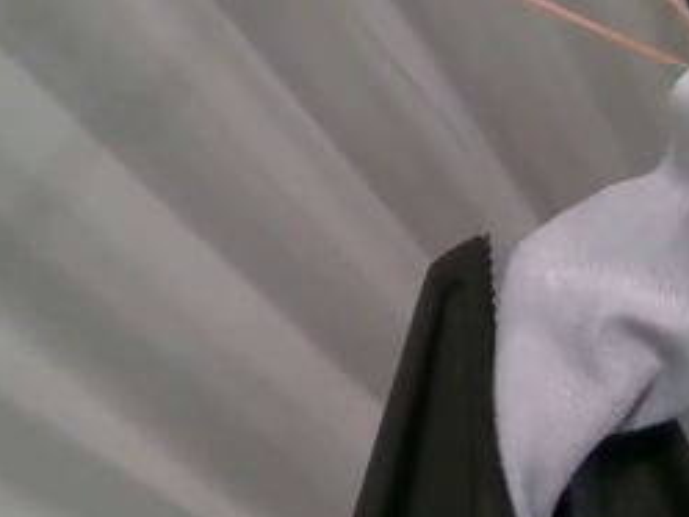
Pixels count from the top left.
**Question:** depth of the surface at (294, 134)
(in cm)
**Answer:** I'd estimate 115.7 centimeters.

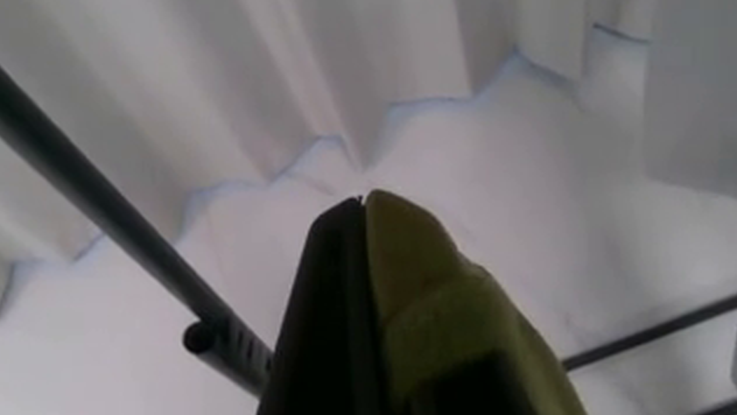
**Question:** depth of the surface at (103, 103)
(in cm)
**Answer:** I'd estimate 113.3 centimeters.

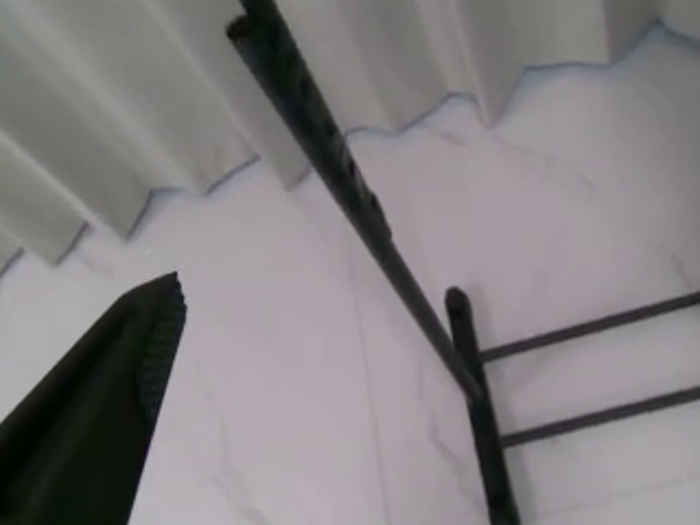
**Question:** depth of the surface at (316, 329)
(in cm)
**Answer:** I'd estimate 124.1 centimeters.

